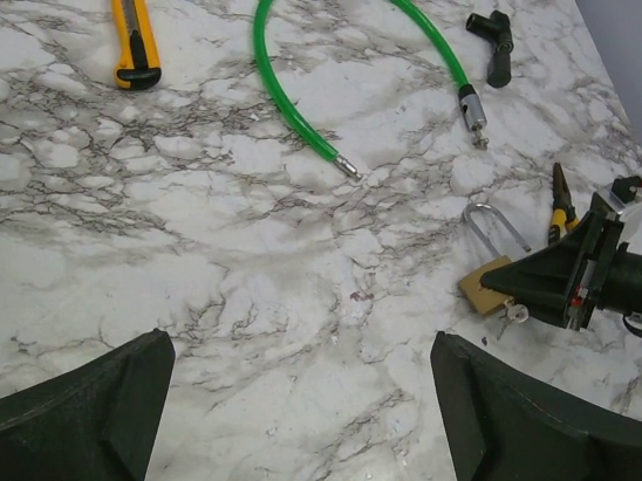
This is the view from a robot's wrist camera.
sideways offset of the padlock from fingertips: 174 millimetres right
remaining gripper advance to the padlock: 202 millimetres
